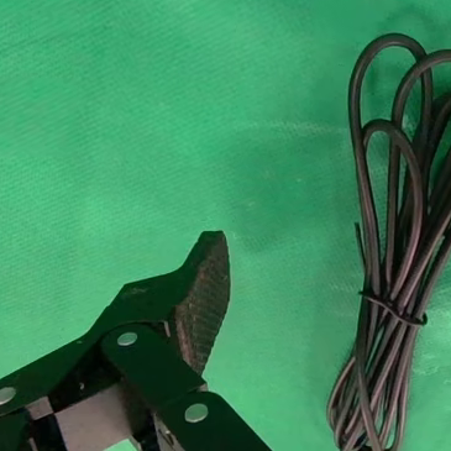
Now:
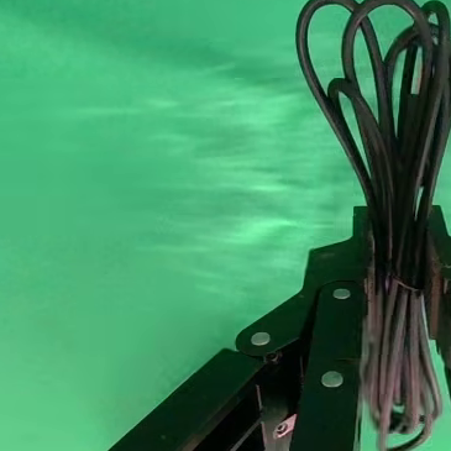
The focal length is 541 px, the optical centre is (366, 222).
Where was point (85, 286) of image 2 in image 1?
[260, 348]
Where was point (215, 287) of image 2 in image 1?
[429, 367]
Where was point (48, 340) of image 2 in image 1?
hidden
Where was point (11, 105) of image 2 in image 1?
[191, 106]
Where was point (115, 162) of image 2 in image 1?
[323, 195]
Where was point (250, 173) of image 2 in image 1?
out of view
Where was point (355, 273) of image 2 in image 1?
on the gripper
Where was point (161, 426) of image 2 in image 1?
on the gripper
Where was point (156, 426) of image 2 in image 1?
on the gripper
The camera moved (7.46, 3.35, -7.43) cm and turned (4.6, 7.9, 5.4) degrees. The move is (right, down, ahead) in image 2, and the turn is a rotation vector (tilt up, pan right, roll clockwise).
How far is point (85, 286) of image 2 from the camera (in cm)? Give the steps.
In image 1: (260, 348)
Lens distortion: small
With the camera's turn undone = (260, 348) rotated by (-4.6, -7.9, -5.4) degrees = (192, 414)
Parallax in y = 414 − 286 = 128 px
Pixels from centre = 414 − 222 = 192 px
Depth = (focal length × move down − pixels from centre × move ahead) ÷ parallax = (541 × 3.35 − 192 × (-7.43)) ÷ 128 = (1812.35 − (-1426.56)) ÷ 128 = 3238.91 ÷ 128 = 25.3 cm
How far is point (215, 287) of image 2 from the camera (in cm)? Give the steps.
In image 1: (429, 367)
Lens distortion: small
With the camera's turn undone = (429, 367) rotated by (-4.6, -7.9, -5.4) degrees = (370, 410)
Parallax in x = 370 − 215 = 155 px
Pixels from centre = 370 − 366 = 4 px
Depth = (focal length × move right − pixels from centre × move ahead) ÷ parallax = (541 × 7.46 − 4 × (-7.43)) ÷ 155 = (4035.86 − (-29.72)) ÷ 155 = 4065.58 ÷ 155 = 26.2 cm
